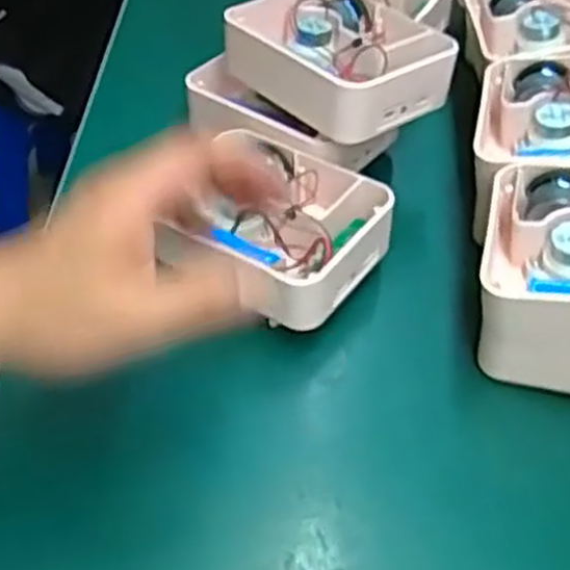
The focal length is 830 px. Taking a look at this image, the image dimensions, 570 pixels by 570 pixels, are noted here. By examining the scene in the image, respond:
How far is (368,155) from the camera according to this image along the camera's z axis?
0.56m

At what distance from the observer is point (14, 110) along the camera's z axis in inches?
40.05

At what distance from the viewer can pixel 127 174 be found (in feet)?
1.11

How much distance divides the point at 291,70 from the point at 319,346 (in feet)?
0.55

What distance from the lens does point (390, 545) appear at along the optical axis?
417 millimetres

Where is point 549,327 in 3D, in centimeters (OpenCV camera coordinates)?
(13.4, 2.1, 42.7)

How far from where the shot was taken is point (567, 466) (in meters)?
0.45

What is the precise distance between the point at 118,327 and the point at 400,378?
20.8 centimetres

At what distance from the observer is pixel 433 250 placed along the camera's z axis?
55.6 cm

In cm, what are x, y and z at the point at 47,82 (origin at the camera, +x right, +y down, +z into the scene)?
(-26.3, -22.3, 90.7)

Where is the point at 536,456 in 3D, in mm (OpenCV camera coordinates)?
(135, 92, 454)

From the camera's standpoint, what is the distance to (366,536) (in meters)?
0.42

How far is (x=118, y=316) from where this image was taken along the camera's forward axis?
318 mm

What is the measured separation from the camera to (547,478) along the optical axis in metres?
0.45
